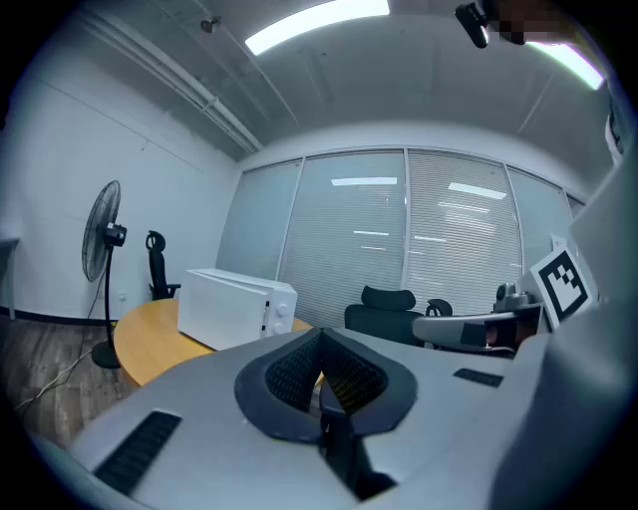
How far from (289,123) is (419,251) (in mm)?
2455

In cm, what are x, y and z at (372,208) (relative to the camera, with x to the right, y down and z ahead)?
(45.0, -39.1, 121.1)

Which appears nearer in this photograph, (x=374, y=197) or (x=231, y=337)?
(x=231, y=337)

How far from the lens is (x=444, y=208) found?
977 mm

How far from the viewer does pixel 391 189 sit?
1.178m

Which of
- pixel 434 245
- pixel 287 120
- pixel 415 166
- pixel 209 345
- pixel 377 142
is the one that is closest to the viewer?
pixel 209 345

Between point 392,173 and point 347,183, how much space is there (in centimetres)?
42.6

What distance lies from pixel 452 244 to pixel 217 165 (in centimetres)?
290.8

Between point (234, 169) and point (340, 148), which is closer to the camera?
point (340, 148)

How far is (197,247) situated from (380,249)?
211.8 cm

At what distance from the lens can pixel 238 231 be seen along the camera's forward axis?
174.0 centimetres

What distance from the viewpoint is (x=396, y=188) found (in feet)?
3.818

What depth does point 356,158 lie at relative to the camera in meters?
1.350

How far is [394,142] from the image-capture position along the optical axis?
121.9 centimetres

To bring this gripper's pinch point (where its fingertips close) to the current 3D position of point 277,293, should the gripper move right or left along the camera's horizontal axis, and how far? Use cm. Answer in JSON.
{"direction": "left", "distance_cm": 16.6}

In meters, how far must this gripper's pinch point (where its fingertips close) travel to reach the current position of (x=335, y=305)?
1.134

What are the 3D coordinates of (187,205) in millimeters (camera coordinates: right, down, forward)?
(-1650, -616, 1488)

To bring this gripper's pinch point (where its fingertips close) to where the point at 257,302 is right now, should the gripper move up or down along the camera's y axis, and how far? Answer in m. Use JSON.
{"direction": "down", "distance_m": 0.093}

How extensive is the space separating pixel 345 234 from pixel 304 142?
1355 mm

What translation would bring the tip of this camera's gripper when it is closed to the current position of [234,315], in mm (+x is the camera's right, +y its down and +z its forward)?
(-278, 141, 315)

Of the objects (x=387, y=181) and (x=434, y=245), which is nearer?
(x=434, y=245)

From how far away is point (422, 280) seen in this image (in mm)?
966

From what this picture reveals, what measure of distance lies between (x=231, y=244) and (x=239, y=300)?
159.5 cm

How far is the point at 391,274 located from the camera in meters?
1.071

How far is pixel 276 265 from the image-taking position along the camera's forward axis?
4.724ft

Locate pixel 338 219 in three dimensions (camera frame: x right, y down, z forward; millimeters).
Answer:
(168, -310, 1304)

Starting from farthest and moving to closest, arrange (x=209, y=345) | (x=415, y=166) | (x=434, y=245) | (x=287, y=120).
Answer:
(x=287, y=120)
(x=415, y=166)
(x=434, y=245)
(x=209, y=345)
